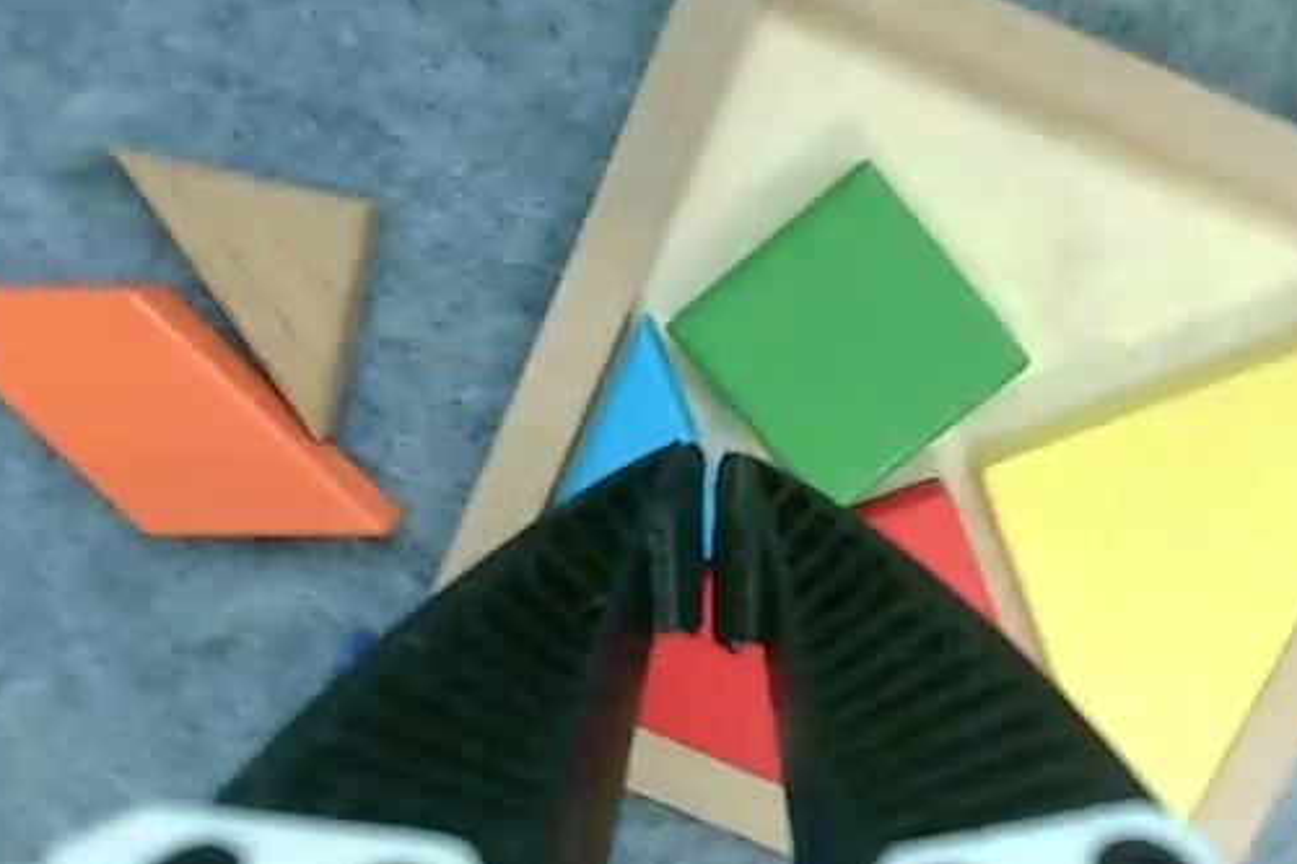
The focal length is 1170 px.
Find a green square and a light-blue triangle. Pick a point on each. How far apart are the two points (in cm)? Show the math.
Green square: at (846, 338), depth ≈ 15.7 cm
Light-blue triangle: at (639, 413), depth ≈ 15.9 cm
Gap across the image ≈ 3.0 cm
Depth gap = 15.9 − 15.7 = 0.2 cm
Total distance = √(gap across the image² + depth gap²) = √(3.0² + 0.2²) = 3.0 cm
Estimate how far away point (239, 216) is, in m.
0.16
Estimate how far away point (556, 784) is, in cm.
8.0
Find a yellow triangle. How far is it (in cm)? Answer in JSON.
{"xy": [1176, 530], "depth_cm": 15.9}
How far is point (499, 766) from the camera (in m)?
0.08
